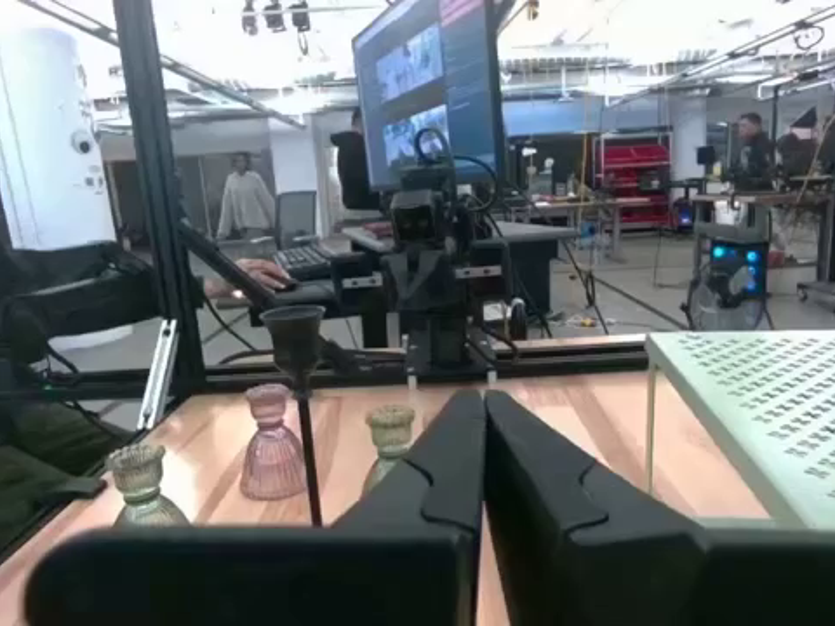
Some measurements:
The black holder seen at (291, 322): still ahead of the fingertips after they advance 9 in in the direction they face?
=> no
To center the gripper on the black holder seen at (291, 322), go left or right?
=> left
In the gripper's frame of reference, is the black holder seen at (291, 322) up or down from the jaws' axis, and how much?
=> 1.6 in down
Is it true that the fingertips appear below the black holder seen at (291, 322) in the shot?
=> yes
